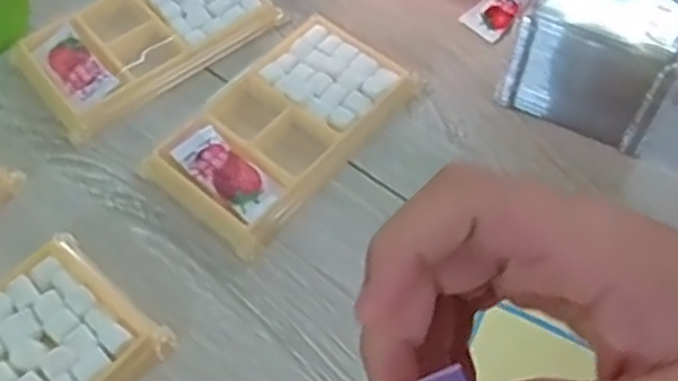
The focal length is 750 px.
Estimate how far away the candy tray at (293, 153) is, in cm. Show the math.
Edge pixels: (362, 41), (193, 214)
True size ≈ 12.7 cm
Size in the image = √((362 - 193)² + (214 - 41)²) = 242 px
Distance = focal length × true size / size in the image = 750 × 12.7 / 242 = 39.4 cm
